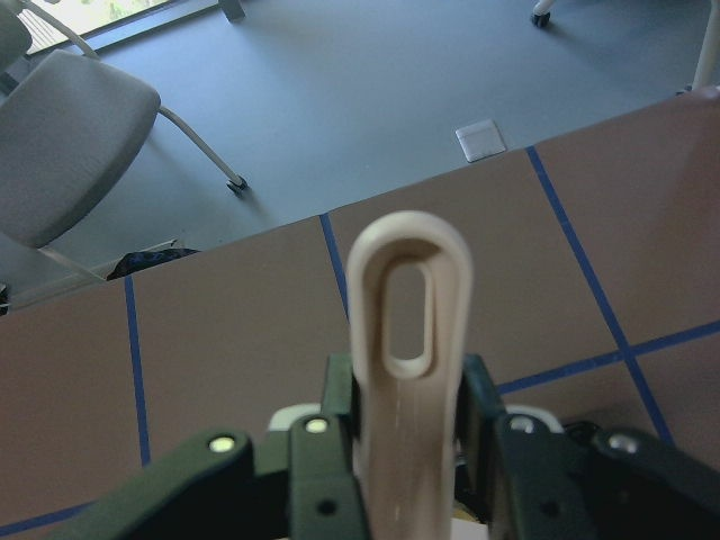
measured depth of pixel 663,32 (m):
1.52
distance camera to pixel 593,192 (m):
0.54
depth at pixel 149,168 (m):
1.66
